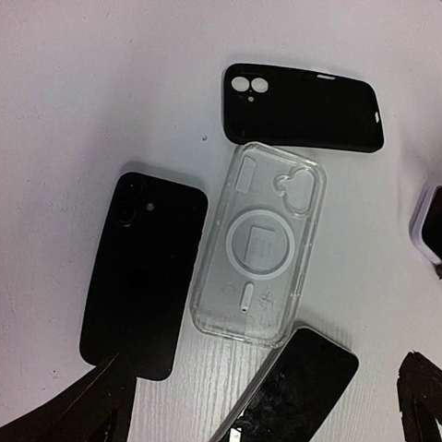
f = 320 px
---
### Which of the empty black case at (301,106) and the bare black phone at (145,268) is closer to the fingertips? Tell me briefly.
Looks like the bare black phone.

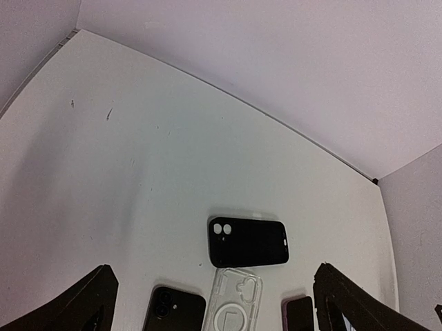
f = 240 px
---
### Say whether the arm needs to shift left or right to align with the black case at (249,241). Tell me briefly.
Hmm, right.

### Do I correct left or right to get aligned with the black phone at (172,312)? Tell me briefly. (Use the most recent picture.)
Confirmed: left.

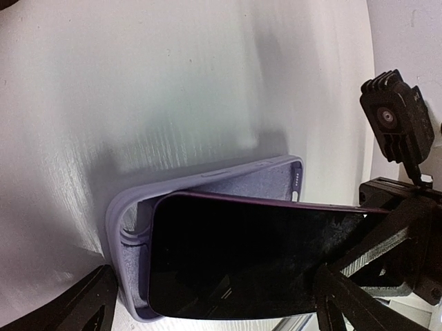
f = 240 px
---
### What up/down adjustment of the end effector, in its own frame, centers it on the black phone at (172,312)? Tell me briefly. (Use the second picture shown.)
A correction of 19cm down.

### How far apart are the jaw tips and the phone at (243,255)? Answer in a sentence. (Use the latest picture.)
It measures 2cm.

